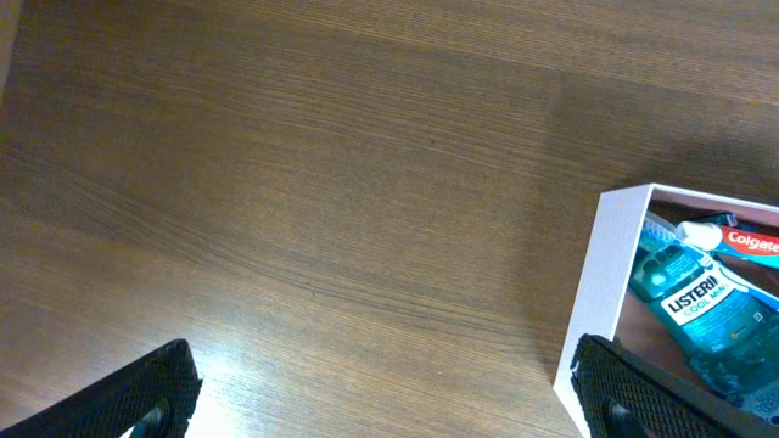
The left/right gap between the gripper fingers and the blue mouthwash bottle measures 26.6 cm right.
The along-axis distance from the fingertips to the blue mouthwash bottle works out to 17.6 cm.
